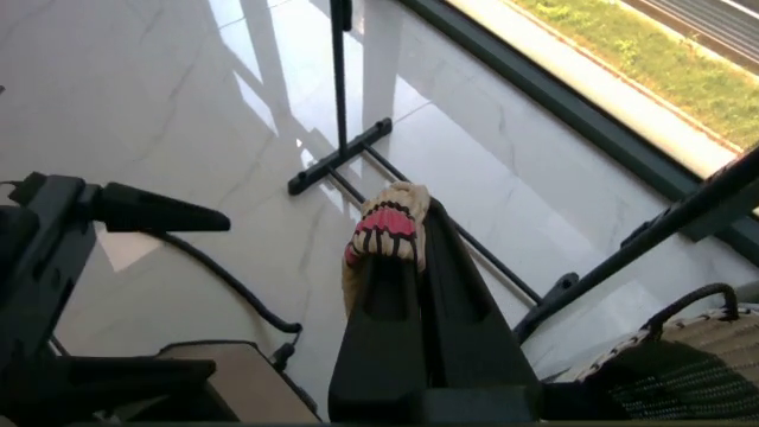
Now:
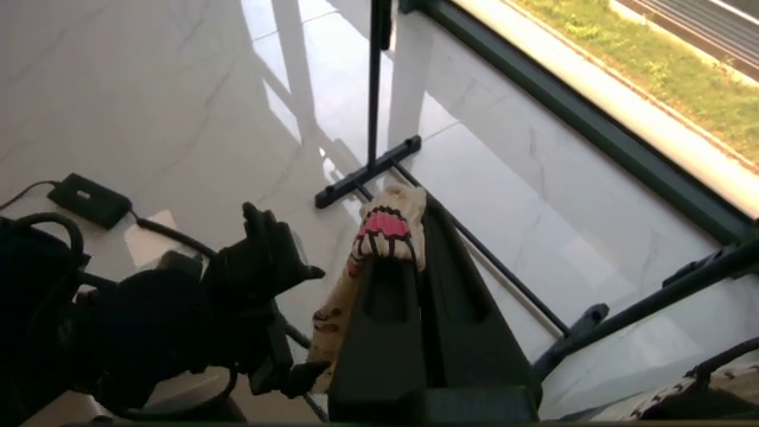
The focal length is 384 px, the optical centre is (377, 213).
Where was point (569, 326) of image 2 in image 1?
[542, 296]
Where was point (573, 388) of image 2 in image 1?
[548, 353]
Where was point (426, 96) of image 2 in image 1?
[398, 79]
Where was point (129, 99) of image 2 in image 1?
[93, 92]
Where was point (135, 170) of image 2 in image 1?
[103, 164]
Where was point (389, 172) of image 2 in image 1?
[362, 156]
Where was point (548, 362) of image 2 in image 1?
[523, 330]
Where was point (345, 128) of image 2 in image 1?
[318, 115]
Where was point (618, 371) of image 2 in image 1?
[590, 338]
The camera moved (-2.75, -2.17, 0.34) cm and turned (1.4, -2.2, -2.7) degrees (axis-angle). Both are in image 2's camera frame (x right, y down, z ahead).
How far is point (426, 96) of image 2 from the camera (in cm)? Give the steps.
Same point in image 1: (398, 79)
Lens distortion: small
With the camera's turn undone = (398, 79) rotated by (-1.4, 2.2, 2.7) degrees = (419, 91)
Disparity in x = 419 − 426 = -7 px, too small to triangulate
Estimated depth ≈ 125.6 cm
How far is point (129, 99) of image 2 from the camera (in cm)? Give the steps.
Same point in image 1: (93, 92)
Lens distortion: small
With the camera's turn undone = (93, 92) rotated by (-1.4, 2.2, 2.7) degrees = (123, 93)
Disparity in x = 123 − 129 = -6 px, too small to triangulate
Estimated depth ≈ 127.5 cm
